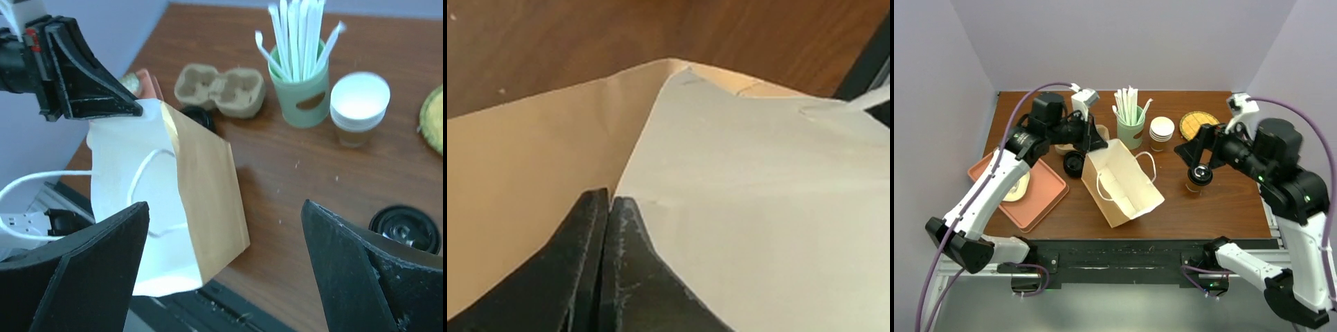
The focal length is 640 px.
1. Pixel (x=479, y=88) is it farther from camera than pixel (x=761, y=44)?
no
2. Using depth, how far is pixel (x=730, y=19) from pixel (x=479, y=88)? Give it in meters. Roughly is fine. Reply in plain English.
About 0.24 m, straight-line.
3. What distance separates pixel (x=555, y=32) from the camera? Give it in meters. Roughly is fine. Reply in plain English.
I'd say 0.49 m.
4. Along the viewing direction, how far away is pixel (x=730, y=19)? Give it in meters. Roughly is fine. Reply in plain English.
It's 0.57 m away.
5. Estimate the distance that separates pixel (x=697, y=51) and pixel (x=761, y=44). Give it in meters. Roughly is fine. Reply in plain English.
Somewhere around 0.07 m.
